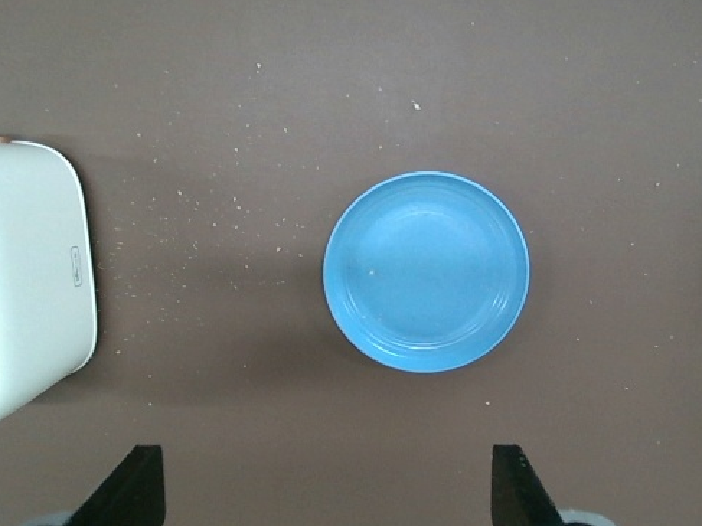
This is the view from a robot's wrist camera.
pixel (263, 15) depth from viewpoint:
52 centimetres
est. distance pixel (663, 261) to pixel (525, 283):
15 centimetres
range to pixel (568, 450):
59 centimetres
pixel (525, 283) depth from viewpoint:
54 centimetres
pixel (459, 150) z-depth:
54 centimetres
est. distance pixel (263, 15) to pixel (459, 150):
23 centimetres
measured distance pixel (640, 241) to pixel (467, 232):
18 centimetres
